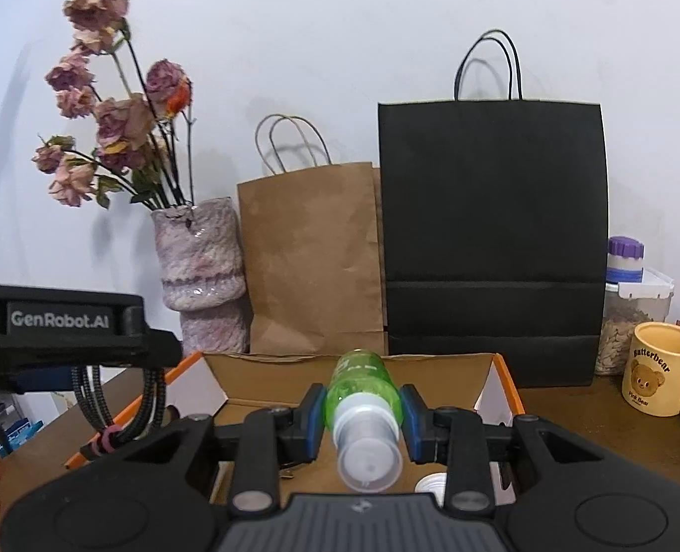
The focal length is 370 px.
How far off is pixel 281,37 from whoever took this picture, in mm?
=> 475 millimeters from the camera.
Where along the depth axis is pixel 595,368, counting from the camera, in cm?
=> Close to 34.5 centimeters.
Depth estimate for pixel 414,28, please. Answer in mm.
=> Pixel 414,28 sits about 420 millimeters away.
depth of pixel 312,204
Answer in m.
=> Looks like 0.465 meters.
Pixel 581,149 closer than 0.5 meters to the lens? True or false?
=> True
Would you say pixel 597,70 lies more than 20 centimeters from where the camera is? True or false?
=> True
